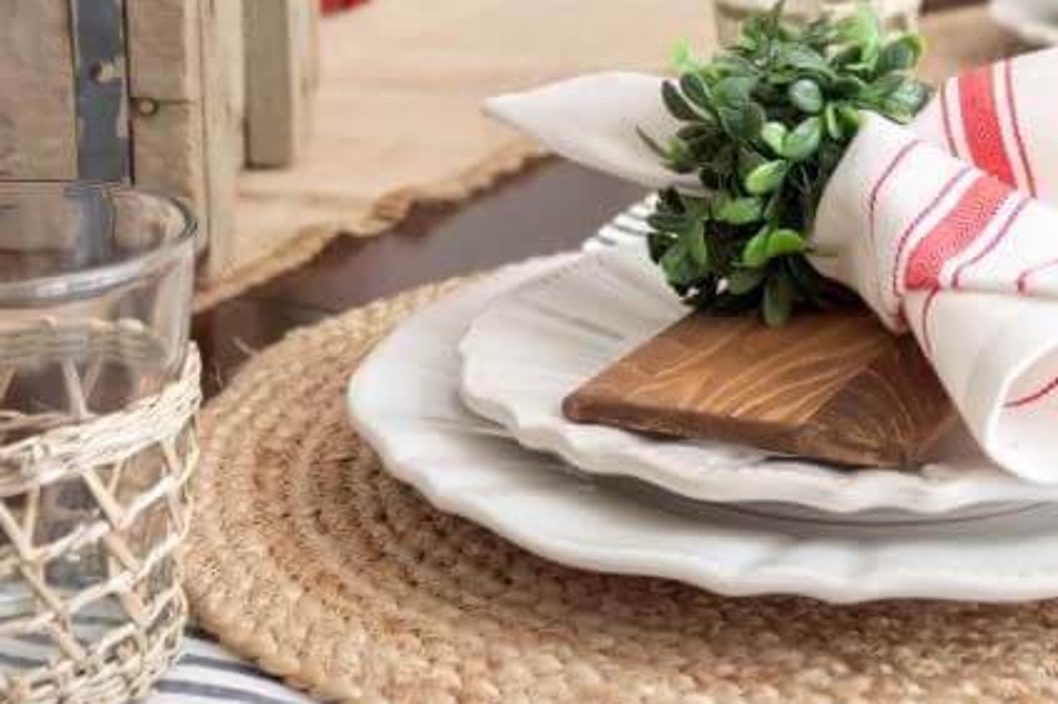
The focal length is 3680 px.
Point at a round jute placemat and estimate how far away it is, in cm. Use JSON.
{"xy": [936, 677], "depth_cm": 82.5}
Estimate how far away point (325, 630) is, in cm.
85.6
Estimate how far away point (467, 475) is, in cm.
89.1
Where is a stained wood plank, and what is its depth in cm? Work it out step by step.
Location: (777, 388)
Edge pixels: (577, 388), (946, 398)
Span in the image = √((946 - 577)² + (398 - 388)²) = 369 px
Real span ≈ 8.8 cm
Distance = focal length · real span / span in the image = 3680 · 8.8 / 369 = 87.8 cm
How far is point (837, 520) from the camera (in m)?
0.865
